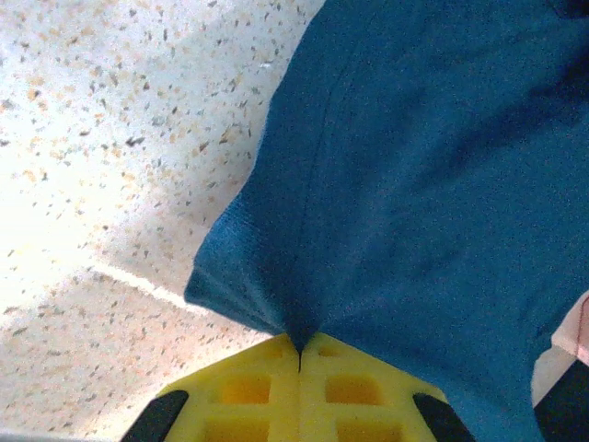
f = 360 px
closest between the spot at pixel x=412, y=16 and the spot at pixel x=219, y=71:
The spot at pixel x=219, y=71.
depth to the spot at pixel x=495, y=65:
190 millimetres.
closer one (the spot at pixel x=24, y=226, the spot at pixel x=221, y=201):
The spot at pixel x=24, y=226.
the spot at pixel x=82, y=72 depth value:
116 millimetres.
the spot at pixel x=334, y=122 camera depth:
160 millimetres.
